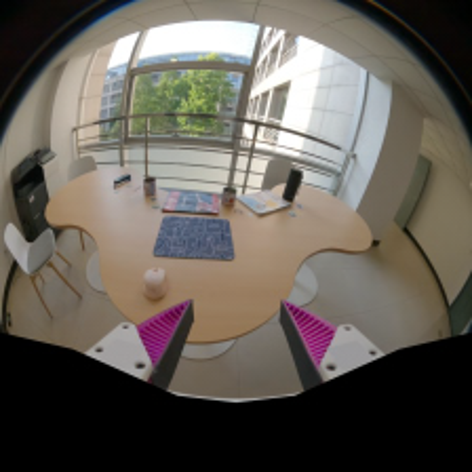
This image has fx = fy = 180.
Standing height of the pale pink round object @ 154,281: 41 mm
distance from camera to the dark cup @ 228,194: 918 mm
